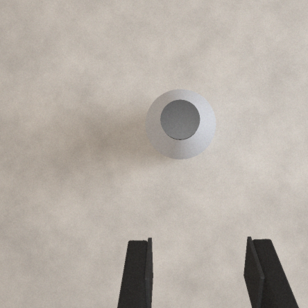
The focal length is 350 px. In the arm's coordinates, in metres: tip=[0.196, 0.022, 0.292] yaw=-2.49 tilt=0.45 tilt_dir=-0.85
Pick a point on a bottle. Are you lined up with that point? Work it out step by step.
Bottle: at (180, 124)
Where the gripper would land: (188, 189)
Gap right in the image ≈ -0.007 m
Gap up in the image ≈ 0.060 m
Image right, in the arm's axes = (cos(yaw), sin(yaw)) = (cos(-2.49), sin(-2.49)) = (-0.795, -0.606)
Image up, in the arm's axes = (-sin(yaw), cos(yaw)) = (0.606, -0.795)
Move = gap right × image right + gap up × image up = -0.007 × (-0.795, -0.606) + 0.060 × (0.606, -0.795) = (0.042, -0.043) m
Target = tip + move = (0.196, 0.022) + (0.042, -0.043) = (0.238, -0.021) m
Length of the move = √(0.042² + (-0.043)²) = 0.060 m
Lined up (within 0.02 m)? 0.060 ≥ 0.02, so no
